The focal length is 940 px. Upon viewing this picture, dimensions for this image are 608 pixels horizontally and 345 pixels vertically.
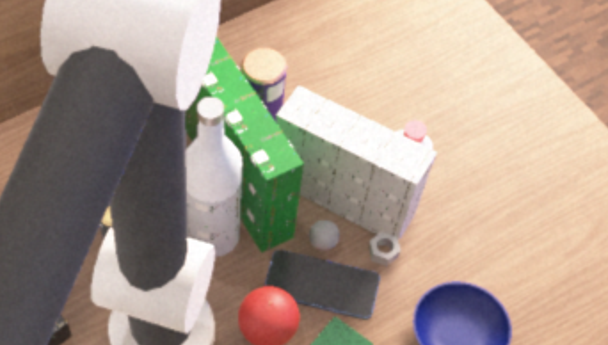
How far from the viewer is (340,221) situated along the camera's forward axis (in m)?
1.390

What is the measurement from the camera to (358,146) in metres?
1.266

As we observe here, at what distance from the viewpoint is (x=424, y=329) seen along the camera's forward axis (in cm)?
129.4

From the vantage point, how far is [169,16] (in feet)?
2.412

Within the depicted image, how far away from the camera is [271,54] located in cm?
139.3

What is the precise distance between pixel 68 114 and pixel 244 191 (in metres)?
0.582

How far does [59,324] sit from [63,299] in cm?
51.3

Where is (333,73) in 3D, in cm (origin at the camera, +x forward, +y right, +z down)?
(153.8, 4.5, -15.6)

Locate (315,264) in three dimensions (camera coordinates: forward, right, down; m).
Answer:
(1.339, 0.016, 0.129)

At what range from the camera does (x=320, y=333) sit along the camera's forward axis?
1253 millimetres

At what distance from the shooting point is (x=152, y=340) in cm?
118.4

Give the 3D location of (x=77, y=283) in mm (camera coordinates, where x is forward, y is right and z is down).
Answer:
(1302, -319, 156)

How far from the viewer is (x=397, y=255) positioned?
1351 millimetres

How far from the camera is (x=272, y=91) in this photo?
1.388 m
